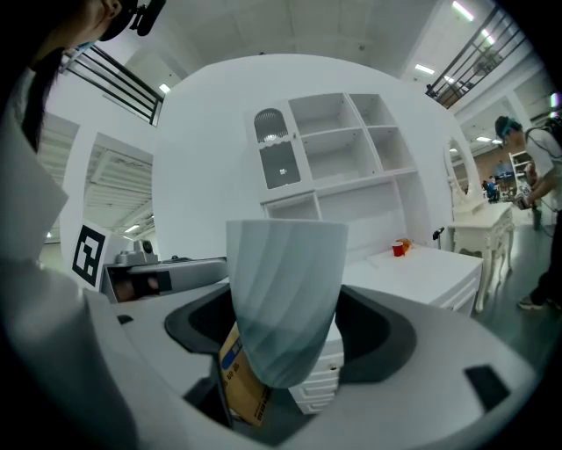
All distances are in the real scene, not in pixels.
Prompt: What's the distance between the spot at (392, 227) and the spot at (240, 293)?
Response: Approximately 1116 millimeters.

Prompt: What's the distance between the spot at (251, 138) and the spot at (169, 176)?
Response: Approximately 1069 millimeters.

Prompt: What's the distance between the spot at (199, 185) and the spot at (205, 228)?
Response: Approximately 372 millimeters.

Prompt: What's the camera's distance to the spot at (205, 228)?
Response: Its depth is about 1013 millimeters.

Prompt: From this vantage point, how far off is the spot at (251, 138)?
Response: It's 689 millimeters away.

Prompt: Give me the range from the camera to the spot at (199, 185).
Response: About 1020 millimeters.

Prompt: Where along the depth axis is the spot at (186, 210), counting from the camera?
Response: I'd say 1046 millimeters.

